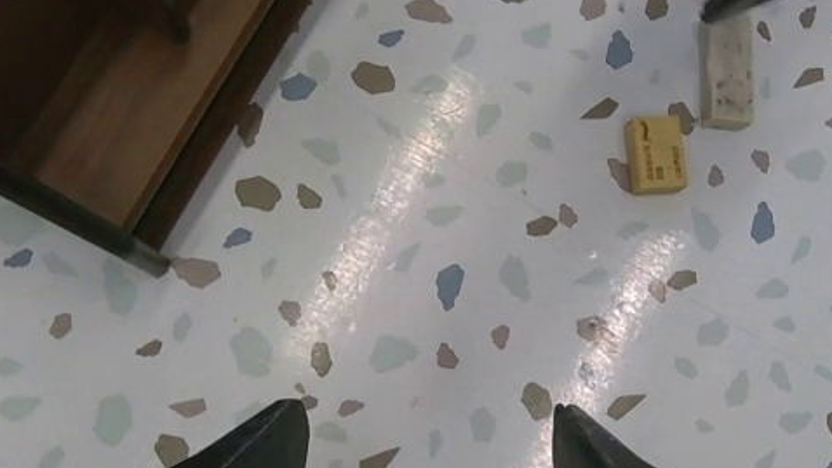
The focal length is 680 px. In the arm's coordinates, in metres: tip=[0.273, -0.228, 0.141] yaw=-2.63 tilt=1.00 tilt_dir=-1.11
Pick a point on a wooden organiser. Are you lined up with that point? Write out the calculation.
Wooden organiser: pixel (93, 28)
Going straight down, the gripper lands at: (416, 413)
Error right in the picture: about -0.115 m
Error up in the picture: about 0.132 m
Picture right, in the arm's axes = (cos(yaw), sin(yaw)) = (cos(-2.63), sin(-2.63)) = (-0.872, -0.490)
Picture up, in the arm's axes = (-sin(yaw), cos(yaw)) = (0.490, -0.872)
Move = error right * picture right + error up * picture up = -0.115 * (-0.872, -0.490) + 0.132 * (0.490, -0.872) = (0.165, -0.059) m
New position = tip + move = (0.273, -0.228) + (0.165, -0.059) = (0.438, -0.287) m
Length of the move = sqrt(0.165^2 + (-0.059)^2) = 0.175 m
Lined up (within 0.02 m)? 0.175 >= 0.02, so no
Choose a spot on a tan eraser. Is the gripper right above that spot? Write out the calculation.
Tan eraser: pixel (726, 39)
Going straight down, the gripper lands at: (416, 413)
Error right in the picture: about 0.138 m
Error up in the picture: about 0.169 m
Picture right, in the arm's axes = (cos(yaw), sin(yaw)) = (cos(-2.63), sin(-2.63)) = (-0.872, -0.490)
Picture up, in the arm's axes = (-sin(yaw), cos(yaw)) = (0.490, -0.872)
Move = error right * picture right + error up * picture up = 0.138 * (-0.872, -0.490) + 0.169 * (0.490, -0.872) = (-0.038, -0.215) m
New position = tip + move = (0.273, -0.228) + (-0.038, -0.215) = (0.235, -0.443) m
Length of the move = sqrt((-0.038)^2 + (-0.215)^2) = 0.218 m
Lined up (within 0.02 m)? 0.218 >= 0.02, so no
